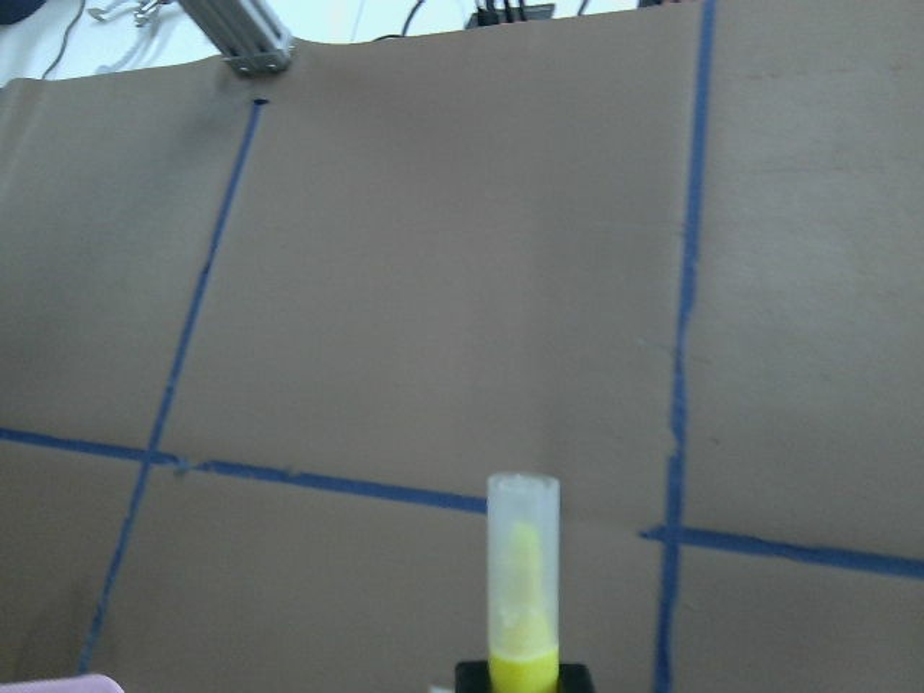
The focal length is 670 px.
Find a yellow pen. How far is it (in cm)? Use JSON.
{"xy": [521, 498], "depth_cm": 14.7}
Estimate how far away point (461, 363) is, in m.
0.47
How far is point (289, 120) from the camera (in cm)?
61.4
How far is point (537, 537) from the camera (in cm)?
14.5
